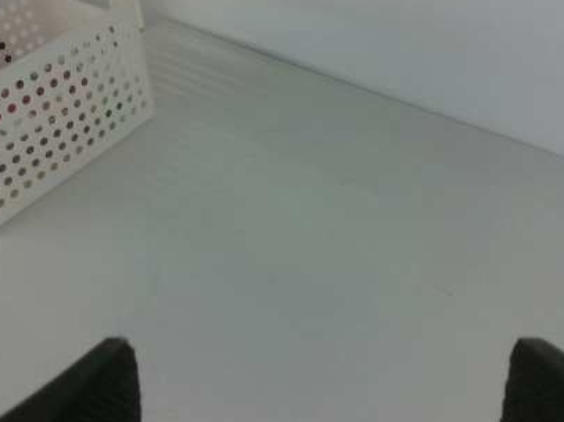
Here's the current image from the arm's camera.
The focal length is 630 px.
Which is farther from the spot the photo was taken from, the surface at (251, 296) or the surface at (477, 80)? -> The surface at (477, 80)
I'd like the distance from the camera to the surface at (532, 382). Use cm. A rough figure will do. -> 10cm
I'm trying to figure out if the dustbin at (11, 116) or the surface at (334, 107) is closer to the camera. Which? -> The dustbin at (11, 116)
